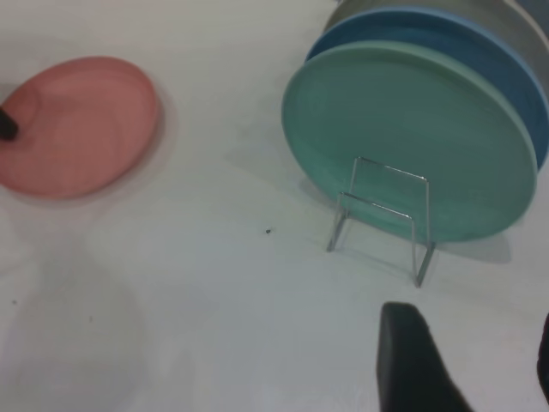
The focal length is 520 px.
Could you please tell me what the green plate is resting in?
The green plate is resting in a metal wire rack.
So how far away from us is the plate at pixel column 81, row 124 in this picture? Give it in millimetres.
Approx. 611 millimeters
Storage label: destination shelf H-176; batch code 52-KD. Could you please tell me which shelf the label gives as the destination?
The label gives shelf H-176 as the destination.
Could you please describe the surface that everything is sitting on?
A white, slightly marked surface
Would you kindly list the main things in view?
Plates, a wire rack and dark gripper parts
